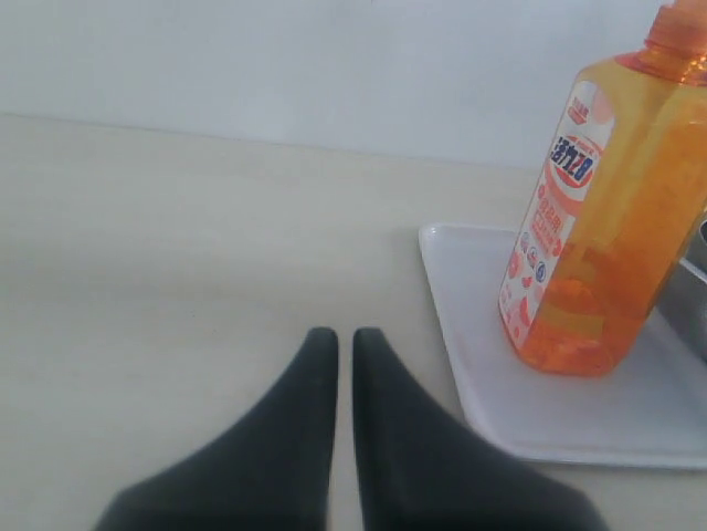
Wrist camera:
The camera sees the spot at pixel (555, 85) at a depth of 66 cm.
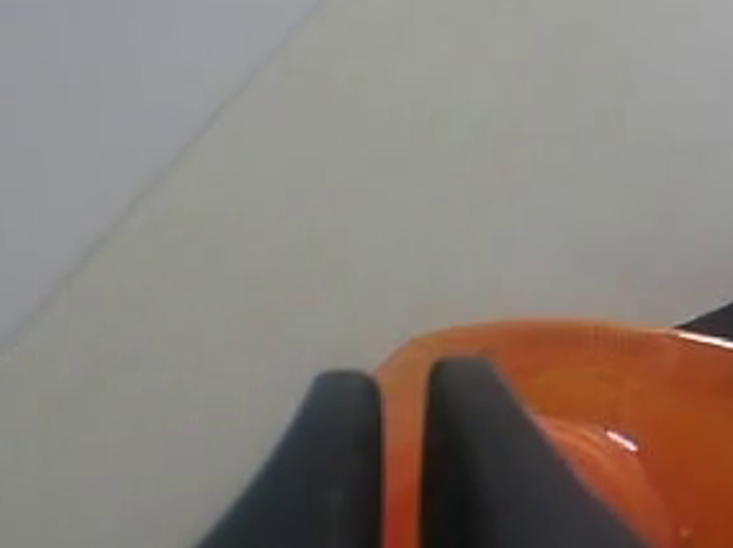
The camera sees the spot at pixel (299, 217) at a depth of 57 cm.
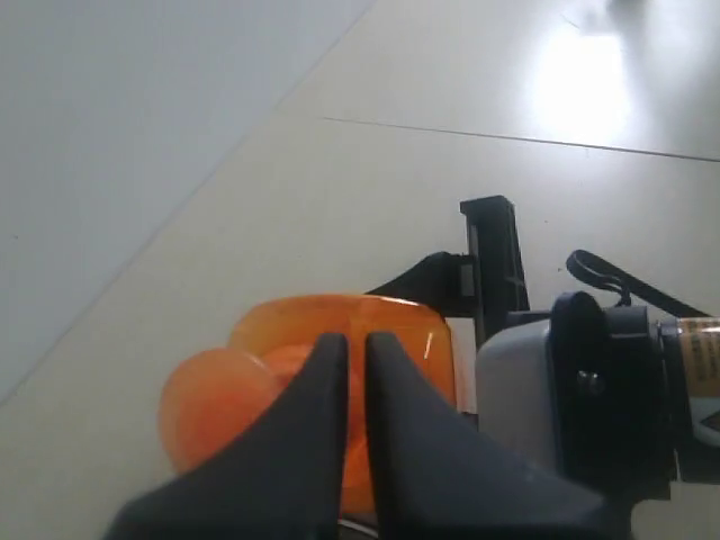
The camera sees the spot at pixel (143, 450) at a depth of 40 cm.
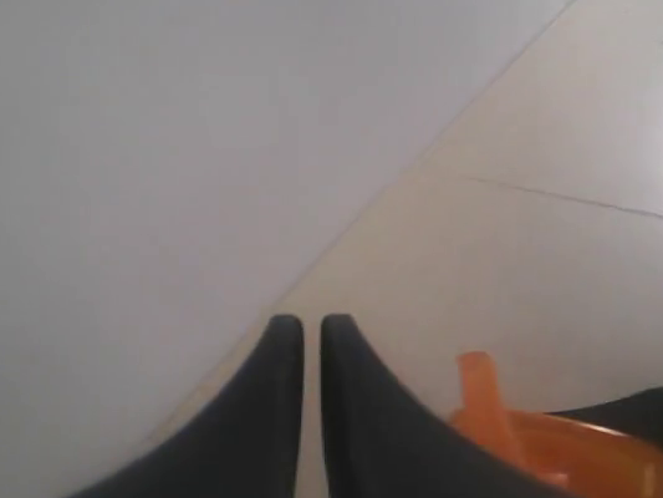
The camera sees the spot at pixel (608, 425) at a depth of 27 cm.
